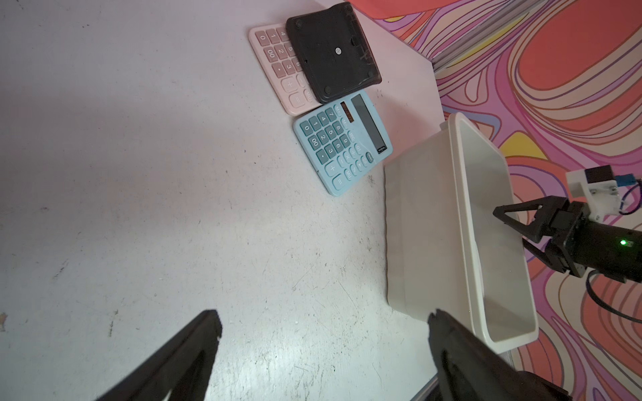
Suppose a robot must pull the off-white storage box at x=458, y=269, not push it, so it lines up with the image centre. Which side of the off-white storage box at x=458, y=269 should the gripper hold, right or left? Answer in JSON.
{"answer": "left"}

In a NumPy image array indexed as img[row, col] with row 0 at the top, is the row index of the pink calculator at x=268, y=38 smaller than that of the blue calculator at x=342, y=134? Answer in JSON.
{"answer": "yes"}

